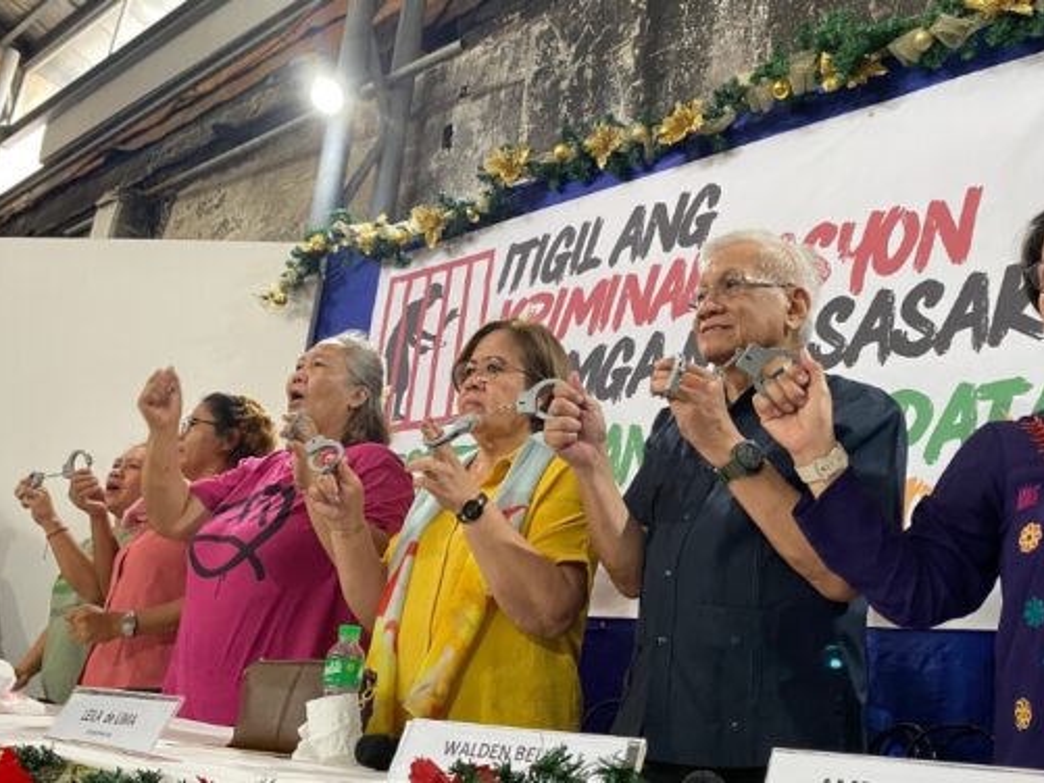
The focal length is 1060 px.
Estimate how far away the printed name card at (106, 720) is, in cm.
126.8
